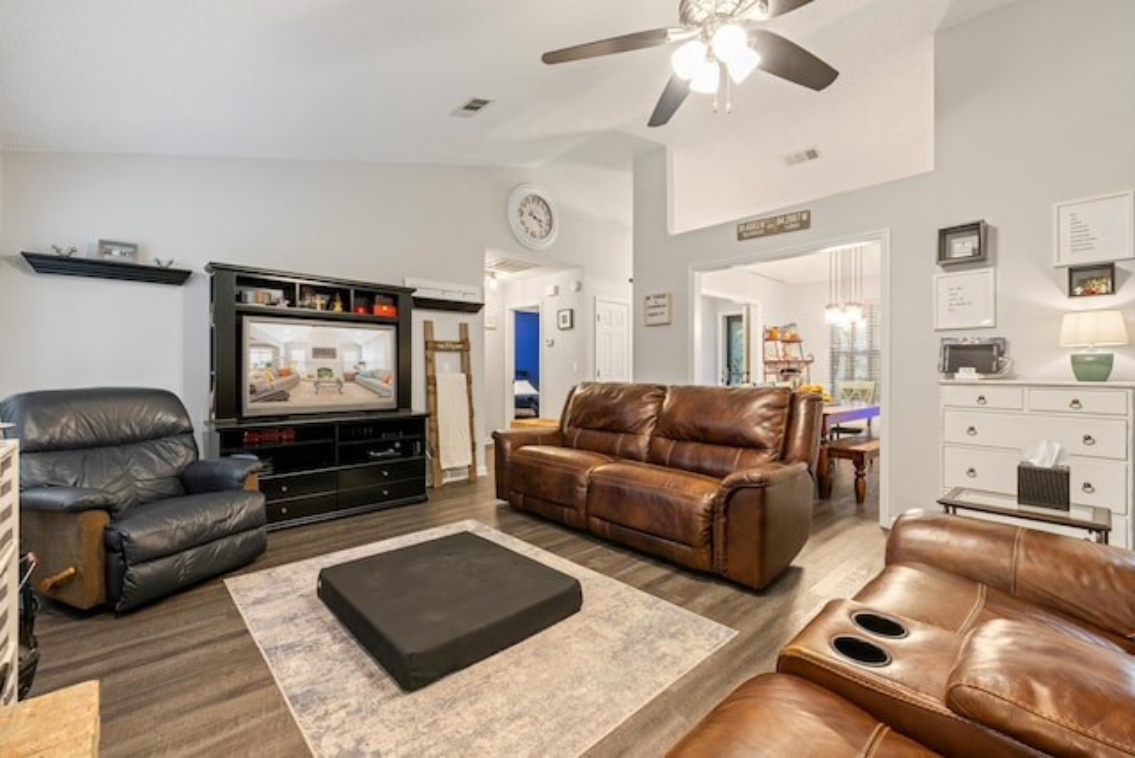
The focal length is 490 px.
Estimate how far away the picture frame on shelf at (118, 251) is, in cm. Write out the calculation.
Edges: (97, 248), (138, 252)
Physical span: about 27.7 cm
Apparent span = sqrt((138 - 97)^2 + (252 - 248)^2) = 41 px
Depth = focal length * physical span / apparent span = 490 * 27.7 / 41 = 331.0 cm
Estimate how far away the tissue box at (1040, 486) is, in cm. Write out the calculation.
Edges: (1017, 486), (1070, 486)
Physical span: about 23.4 cm
Apparent span = 1070 - 1017 = 53 px
Depth = focal length * physical span / apparent span = 490 * 23.4 / 53 = 216.3 cm
